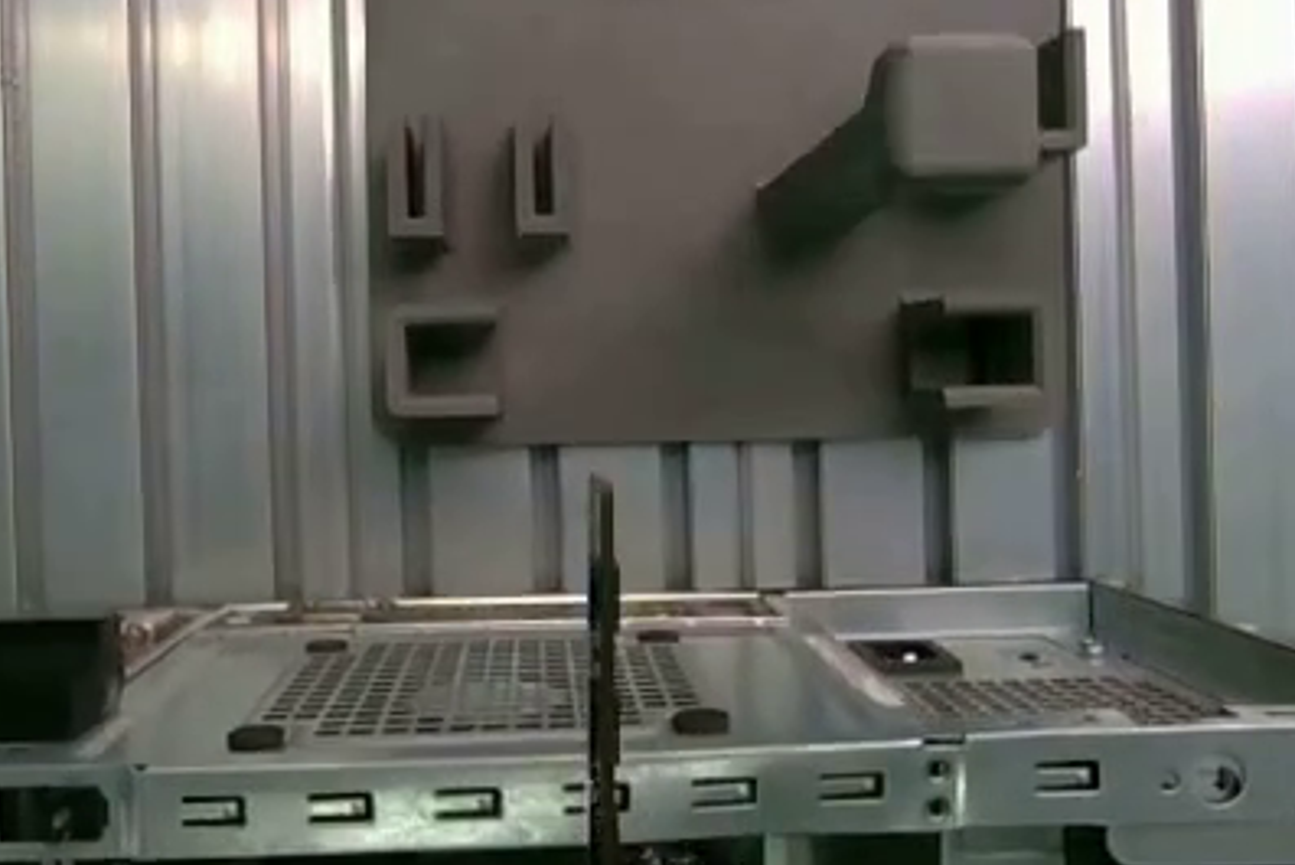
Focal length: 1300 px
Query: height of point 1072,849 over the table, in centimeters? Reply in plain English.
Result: Measured up from the table, point 1072,849 is at 15.7 cm.
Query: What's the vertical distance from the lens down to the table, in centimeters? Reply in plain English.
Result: The camera is 39.1 cm above the table.
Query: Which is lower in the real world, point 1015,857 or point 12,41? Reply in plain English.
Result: Of point 1015,857 and point 12,41, point 12,41 is lower.
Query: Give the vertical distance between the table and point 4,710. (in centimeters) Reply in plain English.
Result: Measured up from the table, point 4,710 is at 14.9 cm.
